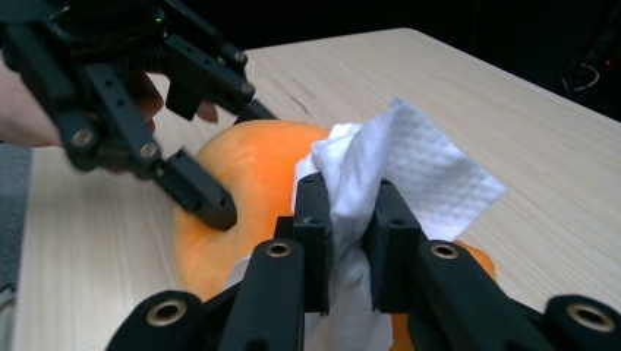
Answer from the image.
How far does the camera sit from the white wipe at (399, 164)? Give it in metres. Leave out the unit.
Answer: 0.103
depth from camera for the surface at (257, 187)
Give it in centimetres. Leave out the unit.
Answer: 11.9
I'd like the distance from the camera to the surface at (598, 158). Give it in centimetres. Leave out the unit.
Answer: 32.8
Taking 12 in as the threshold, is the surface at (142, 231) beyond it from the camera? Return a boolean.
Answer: False
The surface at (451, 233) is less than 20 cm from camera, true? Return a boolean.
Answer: True
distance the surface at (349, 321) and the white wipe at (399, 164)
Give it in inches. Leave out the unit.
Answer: 2.0
